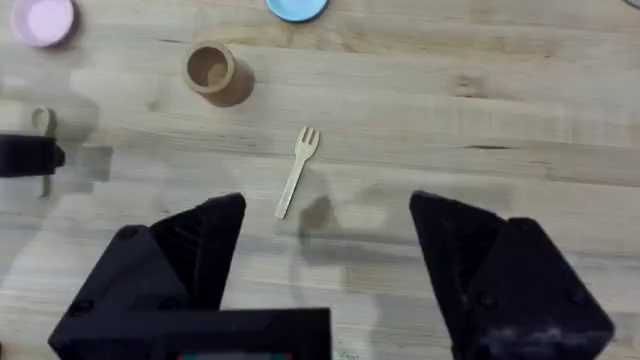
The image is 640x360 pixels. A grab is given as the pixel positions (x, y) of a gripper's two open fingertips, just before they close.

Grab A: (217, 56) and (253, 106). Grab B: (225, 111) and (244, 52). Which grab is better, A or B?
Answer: B

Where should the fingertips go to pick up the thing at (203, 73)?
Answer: [[192, 102], [244, 54]]

